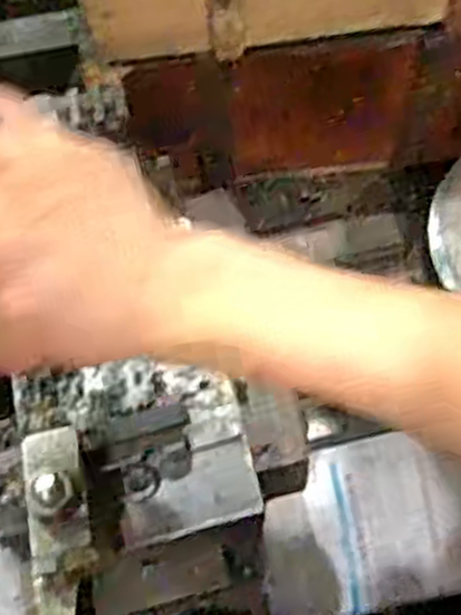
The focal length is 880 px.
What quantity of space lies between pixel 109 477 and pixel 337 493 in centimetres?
21.4

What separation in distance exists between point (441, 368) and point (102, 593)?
0.241m

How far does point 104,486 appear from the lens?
44.8cm

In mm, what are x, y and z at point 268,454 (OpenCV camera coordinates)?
(22, 82, 505)

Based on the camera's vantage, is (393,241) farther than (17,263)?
Yes

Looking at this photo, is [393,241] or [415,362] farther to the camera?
[393,241]

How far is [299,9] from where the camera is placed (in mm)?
585

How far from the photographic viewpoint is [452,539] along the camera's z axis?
612 millimetres

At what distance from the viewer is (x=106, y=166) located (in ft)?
1.133

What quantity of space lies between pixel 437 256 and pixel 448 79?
0.177 m

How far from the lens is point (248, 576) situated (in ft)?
1.556

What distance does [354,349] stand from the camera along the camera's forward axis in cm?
31.6

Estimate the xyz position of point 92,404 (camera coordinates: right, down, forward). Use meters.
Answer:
(-0.072, 0.050, 0.467)

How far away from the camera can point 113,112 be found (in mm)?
590

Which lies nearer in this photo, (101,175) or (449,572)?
(101,175)

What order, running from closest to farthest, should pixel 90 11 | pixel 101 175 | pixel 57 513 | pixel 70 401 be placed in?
pixel 101 175, pixel 57 513, pixel 70 401, pixel 90 11

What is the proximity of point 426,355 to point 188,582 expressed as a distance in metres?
0.222

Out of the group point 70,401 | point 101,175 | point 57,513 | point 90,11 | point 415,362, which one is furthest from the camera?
point 90,11

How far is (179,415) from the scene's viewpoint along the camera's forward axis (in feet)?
1.510

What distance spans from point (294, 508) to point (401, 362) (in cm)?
31.6

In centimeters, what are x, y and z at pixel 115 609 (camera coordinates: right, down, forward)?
(-5.8, 15.2, 46.6)

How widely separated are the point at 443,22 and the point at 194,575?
16.14 inches

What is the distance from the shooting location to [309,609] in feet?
1.949
